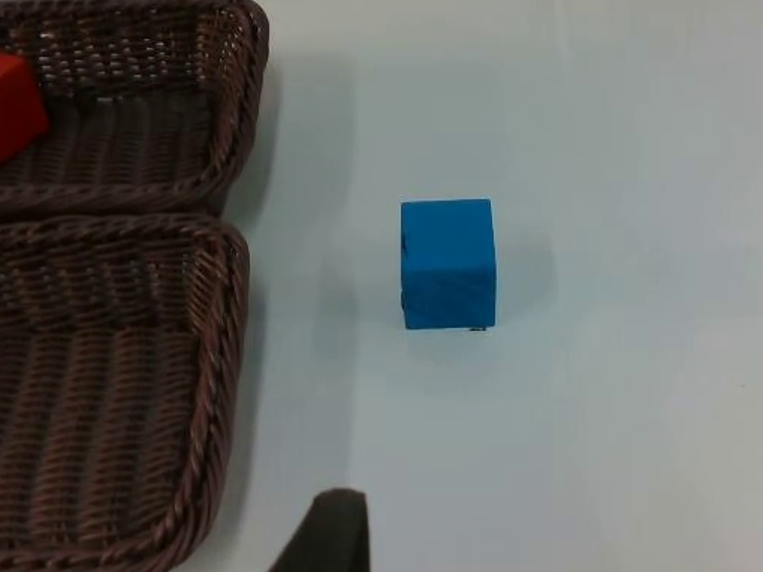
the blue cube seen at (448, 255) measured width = 4.6 cm.
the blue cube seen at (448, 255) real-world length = 6.6 cm.
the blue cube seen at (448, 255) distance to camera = 45.7 cm.
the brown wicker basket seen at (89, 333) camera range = 48.7 cm.
